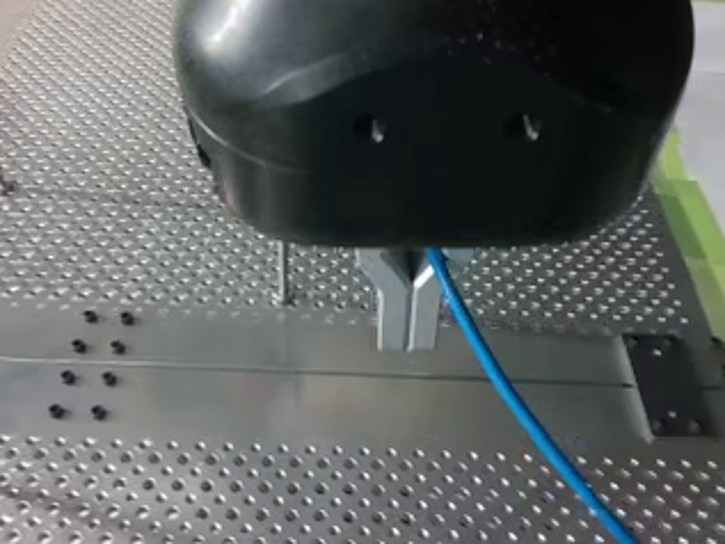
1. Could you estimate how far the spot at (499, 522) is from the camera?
The spot at (499, 522) is at a depth of 47.3 centimetres.
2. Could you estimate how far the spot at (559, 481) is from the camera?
The spot at (559, 481) is at a depth of 50.1 centimetres.
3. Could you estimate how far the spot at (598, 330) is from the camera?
The spot at (598, 330) is at a depth of 60.0 centimetres.
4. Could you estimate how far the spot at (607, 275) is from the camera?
The spot at (607, 275) is at a depth of 64.6 centimetres.
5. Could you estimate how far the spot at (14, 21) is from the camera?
The spot at (14, 21) is at a depth of 88.0 centimetres.
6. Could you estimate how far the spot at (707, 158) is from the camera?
The spot at (707, 158) is at a depth of 79.0 centimetres.
